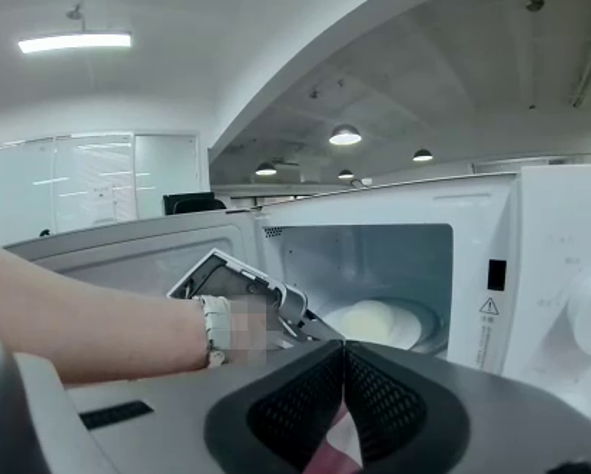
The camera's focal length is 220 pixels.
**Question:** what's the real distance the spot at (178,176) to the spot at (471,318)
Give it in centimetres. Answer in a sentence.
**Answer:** Between the spot at (178,176) and the spot at (471,318), the distance is 355.0cm.

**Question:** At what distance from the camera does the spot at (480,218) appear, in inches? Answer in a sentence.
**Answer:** The depth of the spot at (480,218) is 4.3in.

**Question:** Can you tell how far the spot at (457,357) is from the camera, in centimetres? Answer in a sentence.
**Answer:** The spot at (457,357) appears at a camera distance of 12.9cm.

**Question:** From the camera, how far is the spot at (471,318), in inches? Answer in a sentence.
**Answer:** The spot at (471,318) has a depth from the camera of 4.7in.

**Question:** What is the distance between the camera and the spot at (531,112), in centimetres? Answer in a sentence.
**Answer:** Seen from the camera, the spot at (531,112) lies at a depth of 225.2cm.

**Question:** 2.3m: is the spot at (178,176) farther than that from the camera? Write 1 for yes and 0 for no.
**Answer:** 1

